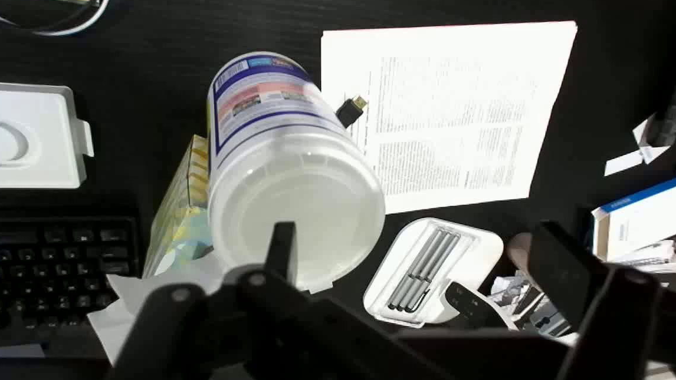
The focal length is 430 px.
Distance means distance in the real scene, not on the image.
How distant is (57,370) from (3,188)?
18.9 centimetres

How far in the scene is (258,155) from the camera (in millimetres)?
231

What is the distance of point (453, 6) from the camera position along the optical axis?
16.82 inches

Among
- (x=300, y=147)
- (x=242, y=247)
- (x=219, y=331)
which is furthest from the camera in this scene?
(x=242, y=247)

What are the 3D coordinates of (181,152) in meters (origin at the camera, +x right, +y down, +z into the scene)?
(-0.157, -0.037, 0.434)

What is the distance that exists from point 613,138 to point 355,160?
0.474m

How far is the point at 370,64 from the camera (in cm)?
43.4

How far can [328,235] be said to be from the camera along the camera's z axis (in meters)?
0.263

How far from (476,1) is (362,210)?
0.288 m

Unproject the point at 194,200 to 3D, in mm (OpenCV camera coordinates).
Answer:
(-111, 8, 335)

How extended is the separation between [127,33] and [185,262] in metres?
0.200

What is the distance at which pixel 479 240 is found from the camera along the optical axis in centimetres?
59.0

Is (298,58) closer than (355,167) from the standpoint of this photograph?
No

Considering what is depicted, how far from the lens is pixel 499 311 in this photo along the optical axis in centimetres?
58.4

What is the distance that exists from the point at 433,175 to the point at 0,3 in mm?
437

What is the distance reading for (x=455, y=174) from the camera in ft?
1.733

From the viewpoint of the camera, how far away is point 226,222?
0.803 ft

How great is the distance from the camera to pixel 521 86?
490mm

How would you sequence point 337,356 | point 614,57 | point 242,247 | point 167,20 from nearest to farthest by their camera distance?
point 337,356 < point 242,247 < point 167,20 < point 614,57

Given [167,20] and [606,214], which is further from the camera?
[606,214]

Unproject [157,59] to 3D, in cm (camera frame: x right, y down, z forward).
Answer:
(-16.0, -11.6, 38.4)

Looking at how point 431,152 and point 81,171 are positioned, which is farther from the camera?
point 431,152

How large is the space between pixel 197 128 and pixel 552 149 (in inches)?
16.76
